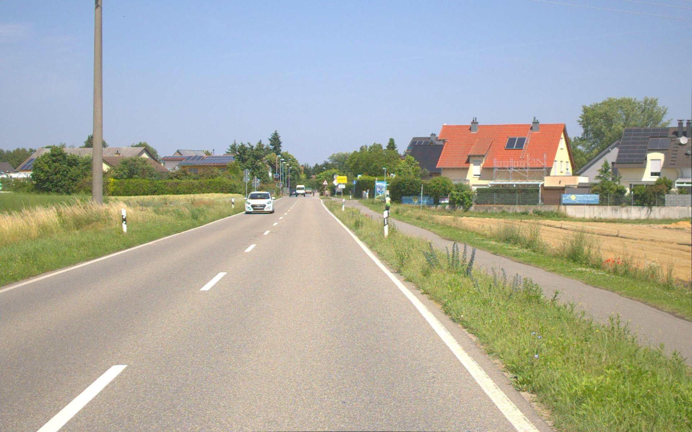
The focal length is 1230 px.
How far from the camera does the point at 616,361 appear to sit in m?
11.2

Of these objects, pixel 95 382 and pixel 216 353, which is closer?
pixel 95 382

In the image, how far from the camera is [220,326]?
13.7 m

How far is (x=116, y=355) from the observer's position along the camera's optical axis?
11.2 m

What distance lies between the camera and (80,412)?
8.40 m

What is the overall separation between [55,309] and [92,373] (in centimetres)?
573

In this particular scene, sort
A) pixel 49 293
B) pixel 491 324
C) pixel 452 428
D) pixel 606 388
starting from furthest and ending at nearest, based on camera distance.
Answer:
pixel 49 293 > pixel 491 324 > pixel 606 388 > pixel 452 428

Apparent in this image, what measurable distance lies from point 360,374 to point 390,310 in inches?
220

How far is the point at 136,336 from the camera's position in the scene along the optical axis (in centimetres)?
1265

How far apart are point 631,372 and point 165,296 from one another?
8659mm

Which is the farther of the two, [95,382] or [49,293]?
[49,293]

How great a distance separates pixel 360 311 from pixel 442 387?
5897 millimetres

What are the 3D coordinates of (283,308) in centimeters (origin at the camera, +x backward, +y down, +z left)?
(-1591, 124, 78)

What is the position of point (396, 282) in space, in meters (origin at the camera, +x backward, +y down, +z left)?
(-20.89, 1.19, -0.90)

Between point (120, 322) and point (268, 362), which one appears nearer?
point (268, 362)

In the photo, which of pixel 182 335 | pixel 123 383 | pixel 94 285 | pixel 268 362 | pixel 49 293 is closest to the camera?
pixel 123 383

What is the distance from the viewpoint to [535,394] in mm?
9495

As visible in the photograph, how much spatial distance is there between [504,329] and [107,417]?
566cm

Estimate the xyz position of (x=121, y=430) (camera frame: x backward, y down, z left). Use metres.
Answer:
(-7.82, 1.38, 1.41)

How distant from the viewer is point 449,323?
47.7ft

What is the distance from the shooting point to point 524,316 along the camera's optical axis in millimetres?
14779

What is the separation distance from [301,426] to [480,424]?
122 centimetres

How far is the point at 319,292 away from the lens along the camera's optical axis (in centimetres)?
1846
